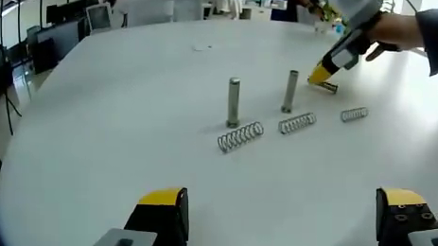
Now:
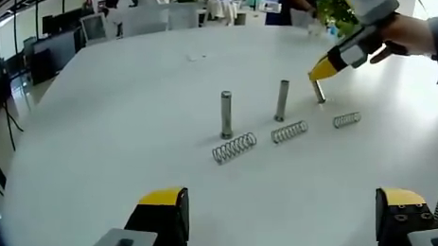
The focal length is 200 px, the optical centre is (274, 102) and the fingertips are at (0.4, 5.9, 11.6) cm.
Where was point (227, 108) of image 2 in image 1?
[235, 95]
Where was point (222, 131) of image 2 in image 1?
[228, 119]
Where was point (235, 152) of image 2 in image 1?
[241, 141]
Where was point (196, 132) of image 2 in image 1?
[200, 121]
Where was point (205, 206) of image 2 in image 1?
[207, 197]
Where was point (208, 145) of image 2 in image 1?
[214, 132]
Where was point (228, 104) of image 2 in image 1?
[236, 91]
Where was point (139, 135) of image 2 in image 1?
[141, 123]
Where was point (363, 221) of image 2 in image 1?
[363, 217]
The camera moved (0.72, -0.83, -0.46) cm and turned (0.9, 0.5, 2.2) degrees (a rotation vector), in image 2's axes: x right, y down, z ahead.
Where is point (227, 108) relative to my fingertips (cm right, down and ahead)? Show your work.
Match in image 1: (235, 95)
Lens distortion: small
Without the rotation = (235, 95) rotated by (-0.9, -0.5, -2.2) degrees = (233, 100)
Shift in y = 100 - 108 = -8 px, too small to triangulate
Depth by eye ≈ 21.1 cm
Right of the camera = (x - centre x) × depth / focal length = (227 - 274) × 21.1 / 200 = -5.0 cm
Down from the camera = (y - centre y) × depth / focal length = (108 - 102) × 21.1 / 200 = 0.6 cm
From the fingertips = (right, down, depth) - fingertips = (-5.0, 0.6, 21.1) - (0.4, 5.9, 11.6) = (-5.4, -5.3, 9.5) cm
Between the fingers? no
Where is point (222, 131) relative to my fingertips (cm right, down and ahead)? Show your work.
Match in image 1: (228, 119)
Lens distortion: small
Without the rotation = (228, 119) rotated by (-0.9, -0.5, -2.2) degrees = (227, 124)
Shift in y = 124 - 131 = -7 px, too small to triangulate
Depth by eye ≈ 23.1 cm
Right of the camera ≈ -6.2 cm
Down from the camera ≈ 3.4 cm
From the fingertips = (right, down, depth) - fingertips = (-6.2, 3.4, 23.1) - (0.4, 5.9, 11.6) = (-6.6, -2.5, 11.5) cm
Between the fingers? no
